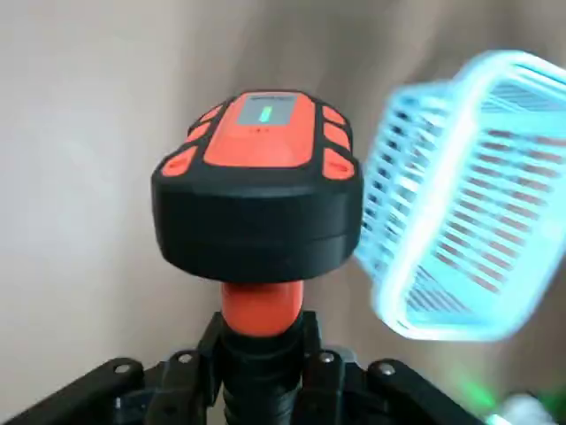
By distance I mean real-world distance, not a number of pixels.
**Question:** Any idea how far the point at x=442, y=399 is from the point at x=46, y=108?
**Answer:** 17.9in

**Question:** Camera distance of the point at x=14, y=122?
**Answer:** 14.7in

**Question:** Quick one: depth of the point at x=46, y=108?
**Answer:** 14.9in

**Question:** Give the depth of the point at x=509, y=59 relative to the camera.
**Answer:** 12.1in

**Question:** What's the distance to the point at x=241, y=154 from the camera position?
**Answer:** 4.1in

